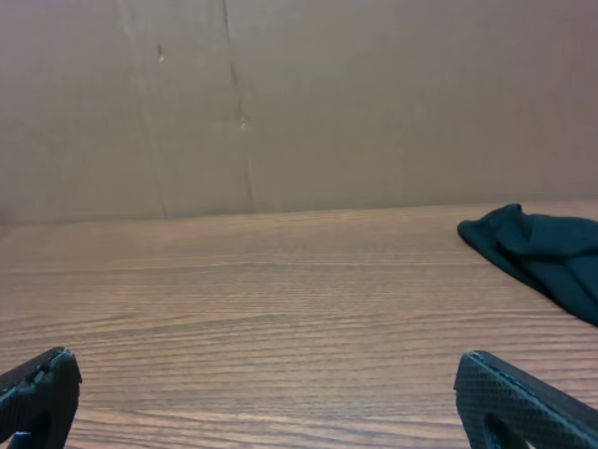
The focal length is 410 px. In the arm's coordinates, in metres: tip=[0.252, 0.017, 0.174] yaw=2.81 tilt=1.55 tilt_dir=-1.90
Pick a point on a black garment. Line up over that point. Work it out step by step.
Black garment: at (596, 267)
Where the gripper would land: below the image
Error right in the image ≈ 0.288 m
Error up in the image ≈ 0.247 m
Image right, in the arm's axes = (cos(yaw), sin(yaw)) = (cos(2.81), sin(2.81)) = (-0.946, 0.326)
Image up, in the arm's axes = (-sin(yaw), cos(yaw)) = (-0.326, -0.946)
Move = error right × image right + error up × image up = 0.288 × (-0.946, 0.326) + 0.247 × (-0.326, -0.946) = (-0.353, -0.140) m
Target = tip + move = (0.252, 0.017) + (-0.353, -0.140) = (-0.101, -0.123) m
Distance to move = √((-0.353)² + (-0.140)²) = 0.380 m
Lined up to begin with (within 0.02 m)? 0.380 ≥ 0.02, so no
